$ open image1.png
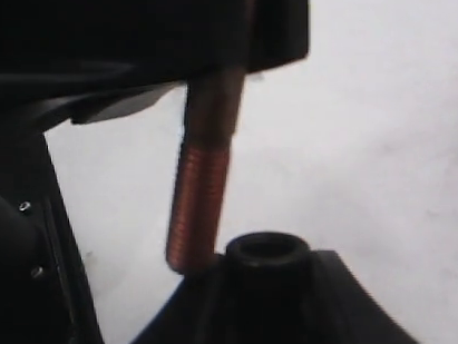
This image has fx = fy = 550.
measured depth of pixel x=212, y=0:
8 centimeters
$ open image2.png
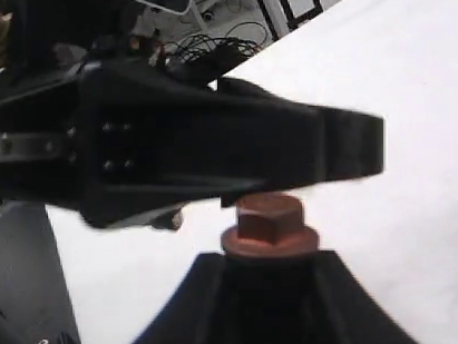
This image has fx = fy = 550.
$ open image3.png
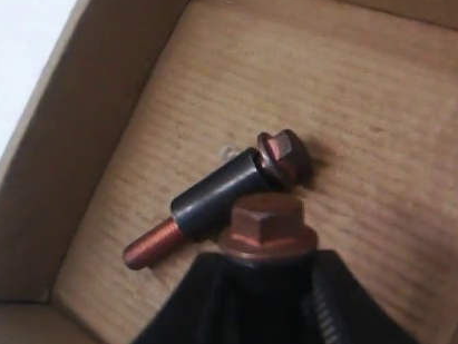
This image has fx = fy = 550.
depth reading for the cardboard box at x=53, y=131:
20 centimeters
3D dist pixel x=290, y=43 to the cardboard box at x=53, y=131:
9 centimeters
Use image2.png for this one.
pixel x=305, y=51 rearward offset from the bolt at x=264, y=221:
56 centimeters
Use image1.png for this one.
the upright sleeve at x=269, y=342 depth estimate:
11 centimeters
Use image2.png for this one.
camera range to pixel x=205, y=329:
9 centimeters
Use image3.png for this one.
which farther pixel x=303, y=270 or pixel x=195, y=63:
pixel x=195, y=63
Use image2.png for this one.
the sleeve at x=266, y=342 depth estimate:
11 centimeters
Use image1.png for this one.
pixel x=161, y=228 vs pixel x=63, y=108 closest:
pixel x=63, y=108
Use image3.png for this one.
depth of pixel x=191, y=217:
19 centimeters
